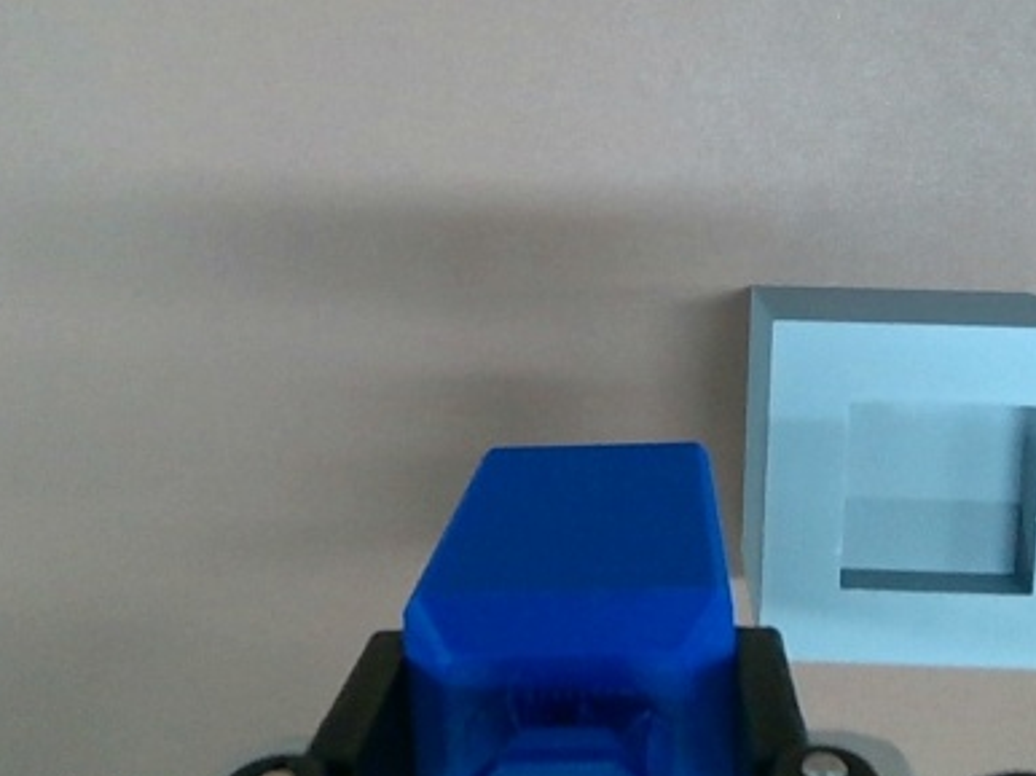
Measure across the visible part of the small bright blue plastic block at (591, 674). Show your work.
Real size ≈ 4.3 cm
Edge pixels: (412, 680), (732, 671)
Size in pixels = √((732 − 412)² + (680 − 671)²) = 320 px
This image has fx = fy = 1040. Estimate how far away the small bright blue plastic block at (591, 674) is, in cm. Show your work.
Distance = focal length × real size / size in pixels = 1040 × 4.3 / 320 = 14.0 cm
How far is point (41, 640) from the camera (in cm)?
35.8
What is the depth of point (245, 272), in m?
0.341
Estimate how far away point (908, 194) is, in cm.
33.3
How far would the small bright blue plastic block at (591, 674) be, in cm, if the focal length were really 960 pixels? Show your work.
Distance = focal length × real size / size in pixels = 960 × 4.3 / 320 = 12.9 cm
